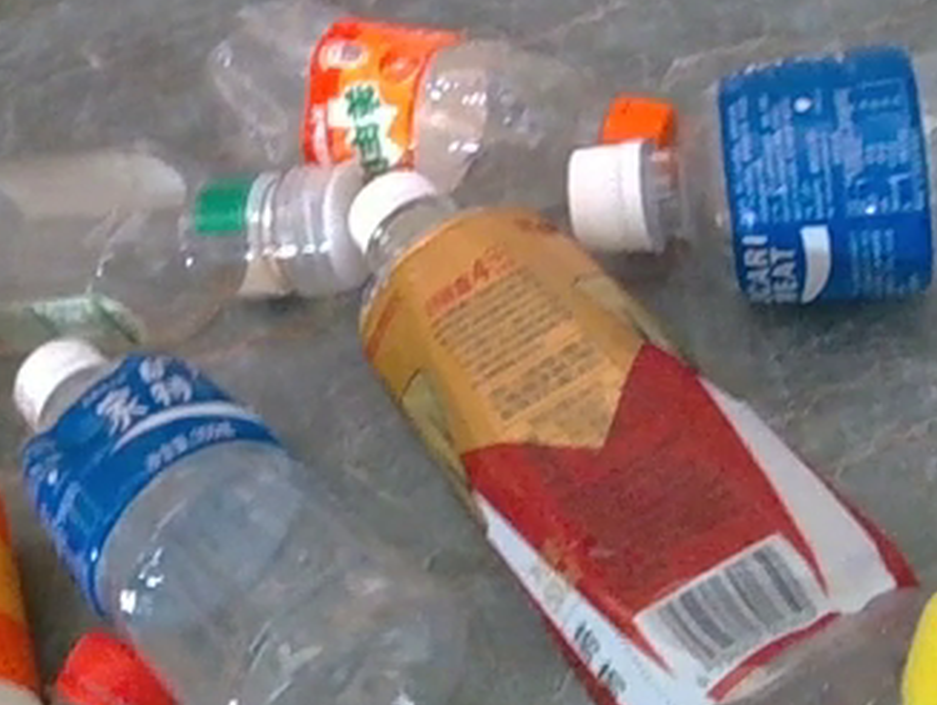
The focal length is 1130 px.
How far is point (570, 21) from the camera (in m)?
0.41
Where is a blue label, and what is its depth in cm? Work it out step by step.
Location: (823, 130)
Edges: (813, 57), (841, 300)
Apparent size = sqrt((841 - 813)^2 + (300 - 57)^2) = 245 px
True size: about 6.2 cm
Distance from the camera = focal length * true size / apparent size = 1130 * 6.2 / 245 = 28.6 cm
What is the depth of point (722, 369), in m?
0.31
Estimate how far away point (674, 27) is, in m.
0.39
